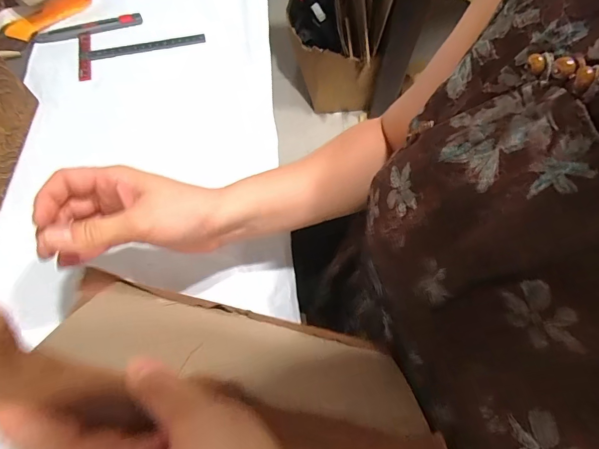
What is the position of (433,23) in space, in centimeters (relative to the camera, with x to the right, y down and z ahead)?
(40.0, -60.1, 110.1)

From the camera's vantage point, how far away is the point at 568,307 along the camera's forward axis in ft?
0.512

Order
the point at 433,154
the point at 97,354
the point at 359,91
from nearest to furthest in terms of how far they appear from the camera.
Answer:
the point at 97,354 → the point at 433,154 → the point at 359,91

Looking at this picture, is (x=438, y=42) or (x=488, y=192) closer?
(x=488, y=192)

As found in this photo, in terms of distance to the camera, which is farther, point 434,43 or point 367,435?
point 434,43

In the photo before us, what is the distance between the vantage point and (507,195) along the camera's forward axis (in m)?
0.179

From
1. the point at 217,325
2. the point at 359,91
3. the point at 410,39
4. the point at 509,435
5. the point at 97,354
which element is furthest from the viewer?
the point at 359,91

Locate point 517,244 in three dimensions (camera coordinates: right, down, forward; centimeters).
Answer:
(9.8, 0.9, 16.5)

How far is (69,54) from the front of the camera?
503mm

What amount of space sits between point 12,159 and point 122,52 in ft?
0.664

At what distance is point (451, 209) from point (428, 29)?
43.96 inches

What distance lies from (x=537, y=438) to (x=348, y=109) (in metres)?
1.311

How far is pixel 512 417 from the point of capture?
0.573 feet

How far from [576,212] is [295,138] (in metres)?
1.245

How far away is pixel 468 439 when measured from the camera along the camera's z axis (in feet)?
0.643

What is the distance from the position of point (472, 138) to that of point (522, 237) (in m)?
0.066

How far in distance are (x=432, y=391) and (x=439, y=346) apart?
1.17 inches

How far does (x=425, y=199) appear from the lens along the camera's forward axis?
23.0 centimetres

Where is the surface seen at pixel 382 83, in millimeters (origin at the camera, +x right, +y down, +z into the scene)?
(287, -486, 1270)

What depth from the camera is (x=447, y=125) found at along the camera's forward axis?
0.717ft

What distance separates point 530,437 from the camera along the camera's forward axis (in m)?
0.167

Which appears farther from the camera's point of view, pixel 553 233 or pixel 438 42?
pixel 438 42

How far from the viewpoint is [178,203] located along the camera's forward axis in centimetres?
26.9
